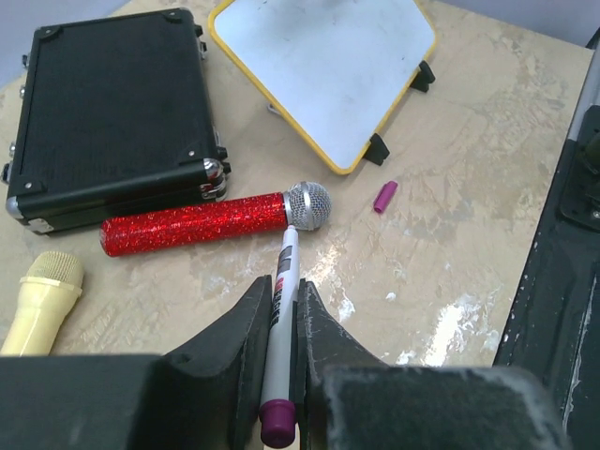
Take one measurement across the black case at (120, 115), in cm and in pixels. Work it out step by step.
Physical size ≈ 20.3 cm
Edges: (17, 135), (208, 99)
Size in the image = √((208 − 17)² + (135 − 99)²) = 194 px
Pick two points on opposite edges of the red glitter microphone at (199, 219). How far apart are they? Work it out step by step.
Physical size ≈ 22.7 cm
Edges: (100, 233), (330, 202)
Size in the image = √((330 − 100)² + (233 − 202)²) = 232 px
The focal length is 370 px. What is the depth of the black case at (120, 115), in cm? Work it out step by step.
Distance from the camera = focal length × physical size / size in the image = 370 × 20.3 / 194 = 38.7 cm
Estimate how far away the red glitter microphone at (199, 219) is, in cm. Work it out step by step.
Distance from the camera = focal length × physical size / size in the image = 370 × 22.7 / 232 = 36.2 cm
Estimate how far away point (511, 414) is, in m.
0.033
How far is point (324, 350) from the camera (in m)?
0.080
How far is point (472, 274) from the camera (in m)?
0.375
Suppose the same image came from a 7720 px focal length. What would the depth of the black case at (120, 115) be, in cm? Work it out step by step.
Distance from the camera = focal length × physical size / size in the image = 7720 × 20.3 / 194 = 807.8 cm
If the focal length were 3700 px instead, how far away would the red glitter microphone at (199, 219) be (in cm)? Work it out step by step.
Distance from the camera = focal length × physical size / size in the image = 3700 × 22.7 / 232 = 362.0 cm
